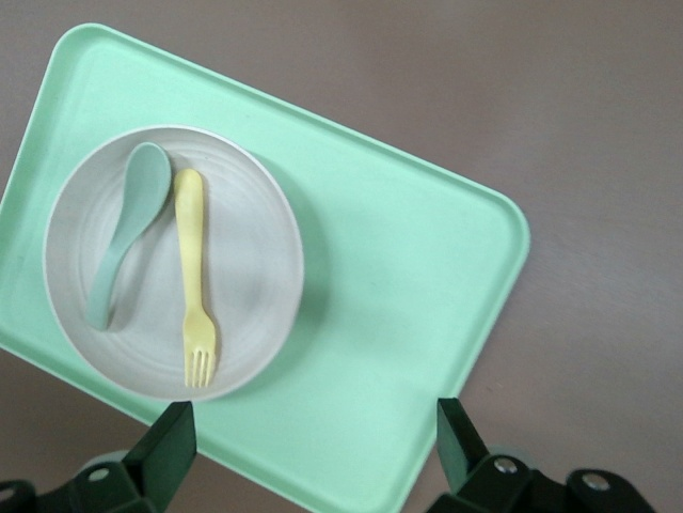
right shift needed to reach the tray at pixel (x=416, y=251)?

yes

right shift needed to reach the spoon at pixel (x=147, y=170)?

no

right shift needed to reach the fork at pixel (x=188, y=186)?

no

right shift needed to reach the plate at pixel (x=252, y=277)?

no

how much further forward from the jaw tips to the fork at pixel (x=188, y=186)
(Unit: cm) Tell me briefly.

15.2 centimeters in the pointing direction.

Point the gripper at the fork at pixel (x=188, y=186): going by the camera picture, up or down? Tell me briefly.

Nudge it up.

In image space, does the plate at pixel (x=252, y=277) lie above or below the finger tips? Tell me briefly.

The plate at pixel (x=252, y=277) appears above the finger tips in the picture.

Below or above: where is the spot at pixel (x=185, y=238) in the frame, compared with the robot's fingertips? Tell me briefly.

In the frame, the spot at pixel (x=185, y=238) is above the robot's fingertips.

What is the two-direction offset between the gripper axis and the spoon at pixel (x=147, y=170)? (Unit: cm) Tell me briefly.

You'd move 13.0 centimeters left and 10.7 centimeters up.

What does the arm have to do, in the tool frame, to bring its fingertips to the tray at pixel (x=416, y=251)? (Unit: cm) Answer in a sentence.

Move the gripper 6.4 centimeters right, 4.9 centimeters up and 13.7 centimeters forward.

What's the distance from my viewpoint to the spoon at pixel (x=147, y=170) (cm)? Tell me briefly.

Depth: 29.7 centimeters.

